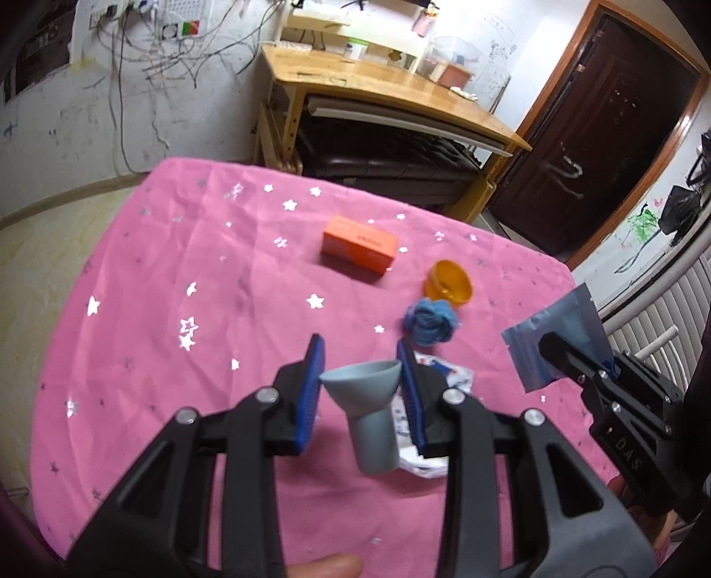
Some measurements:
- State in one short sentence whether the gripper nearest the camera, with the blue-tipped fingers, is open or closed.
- The gripper is partly open, with a gap between its fingers.
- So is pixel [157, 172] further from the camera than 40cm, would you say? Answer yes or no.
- no
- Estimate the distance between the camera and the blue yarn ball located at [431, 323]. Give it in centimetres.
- around 17.5cm
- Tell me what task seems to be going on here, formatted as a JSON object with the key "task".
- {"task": "picking up or moving small objects on a table"}
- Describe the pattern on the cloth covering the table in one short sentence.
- The cloth has scattered star shapes on it.
